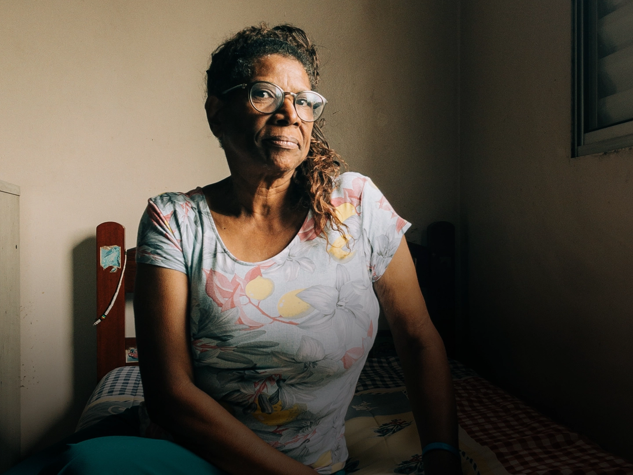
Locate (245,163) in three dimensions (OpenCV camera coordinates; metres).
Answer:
(-0.14, -0.15, 0.99)

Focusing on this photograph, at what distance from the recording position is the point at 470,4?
207 cm

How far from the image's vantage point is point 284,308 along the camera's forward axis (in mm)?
899

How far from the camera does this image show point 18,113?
6.32 ft

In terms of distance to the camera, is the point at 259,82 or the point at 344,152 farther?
the point at 344,152

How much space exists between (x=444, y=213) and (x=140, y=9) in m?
1.55

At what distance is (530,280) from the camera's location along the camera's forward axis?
167 centimetres

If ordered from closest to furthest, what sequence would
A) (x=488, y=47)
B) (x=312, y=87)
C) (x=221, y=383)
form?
(x=221, y=383) → (x=312, y=87) → (x=488, y=47)

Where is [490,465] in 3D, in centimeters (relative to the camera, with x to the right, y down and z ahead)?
(41, 53, 110)

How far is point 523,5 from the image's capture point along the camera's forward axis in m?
1.71

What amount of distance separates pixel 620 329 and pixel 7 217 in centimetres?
203

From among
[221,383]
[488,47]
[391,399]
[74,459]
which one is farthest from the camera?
[488,47]

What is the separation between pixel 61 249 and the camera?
1974 millimetres

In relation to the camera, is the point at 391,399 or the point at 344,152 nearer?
the point at 391,399

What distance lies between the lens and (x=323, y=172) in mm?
1032

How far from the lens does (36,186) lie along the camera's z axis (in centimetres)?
194

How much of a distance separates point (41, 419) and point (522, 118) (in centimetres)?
219

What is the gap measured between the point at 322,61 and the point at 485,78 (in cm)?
69

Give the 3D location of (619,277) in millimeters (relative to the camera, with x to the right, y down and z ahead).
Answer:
(823, 109, 1257)

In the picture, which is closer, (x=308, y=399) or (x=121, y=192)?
(x=308, y=399)

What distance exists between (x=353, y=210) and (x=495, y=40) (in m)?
1.32

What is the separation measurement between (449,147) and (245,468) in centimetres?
174

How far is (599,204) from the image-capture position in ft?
4.38
